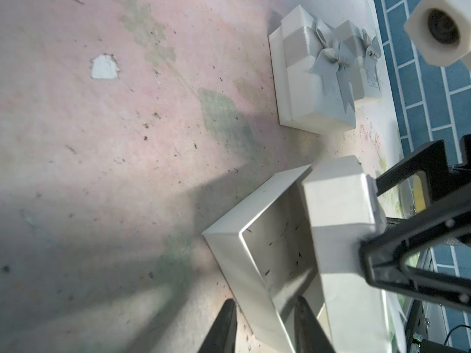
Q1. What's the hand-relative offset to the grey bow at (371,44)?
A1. 11.7 cm right, then 10.2 cm up, then 21.0 cm forward.

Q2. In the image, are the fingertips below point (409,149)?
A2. Yes.

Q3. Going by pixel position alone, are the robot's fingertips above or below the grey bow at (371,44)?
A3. Below.

